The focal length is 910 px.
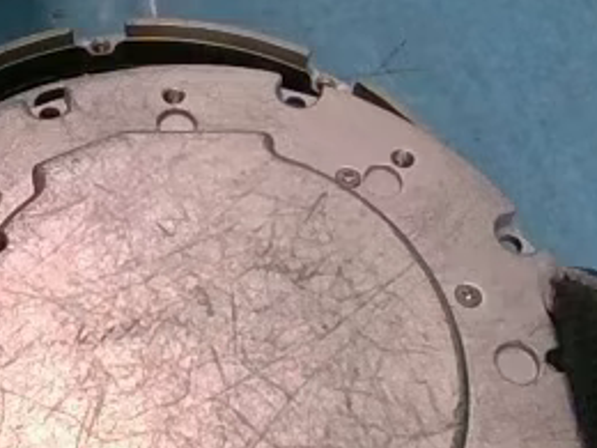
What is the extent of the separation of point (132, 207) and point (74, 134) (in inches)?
0.61

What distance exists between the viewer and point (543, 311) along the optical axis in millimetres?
106

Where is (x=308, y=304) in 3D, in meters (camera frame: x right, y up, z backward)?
(0.001, -0.008, -0.095)

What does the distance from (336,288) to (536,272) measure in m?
0.026

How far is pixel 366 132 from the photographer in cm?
11.7

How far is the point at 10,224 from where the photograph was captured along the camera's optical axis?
9.7 centimetres

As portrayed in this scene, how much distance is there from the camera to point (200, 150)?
0.105m

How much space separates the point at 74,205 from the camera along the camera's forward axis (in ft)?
0.323

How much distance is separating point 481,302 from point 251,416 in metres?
0.031

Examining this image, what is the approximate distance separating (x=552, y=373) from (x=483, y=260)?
14mm

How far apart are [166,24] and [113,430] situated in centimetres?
6.1

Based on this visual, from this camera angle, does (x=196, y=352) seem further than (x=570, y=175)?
No

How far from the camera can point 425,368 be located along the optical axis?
0.093 m

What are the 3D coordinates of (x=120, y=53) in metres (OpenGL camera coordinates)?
(-0.024, 0.023, -0.120)

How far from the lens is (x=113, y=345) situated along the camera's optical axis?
0.089 metres

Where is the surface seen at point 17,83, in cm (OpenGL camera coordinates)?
(-3.8, 1.9, -11.8)

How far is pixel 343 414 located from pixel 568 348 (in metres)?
0.028

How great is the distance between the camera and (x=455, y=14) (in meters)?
0.190

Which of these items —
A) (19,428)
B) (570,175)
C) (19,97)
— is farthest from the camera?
(570,175)

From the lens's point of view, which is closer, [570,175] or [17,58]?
[17,58]

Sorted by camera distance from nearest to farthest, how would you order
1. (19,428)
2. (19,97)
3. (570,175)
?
(19,428) → (19,97) → (570,175)

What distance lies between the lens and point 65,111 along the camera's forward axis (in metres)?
0.110
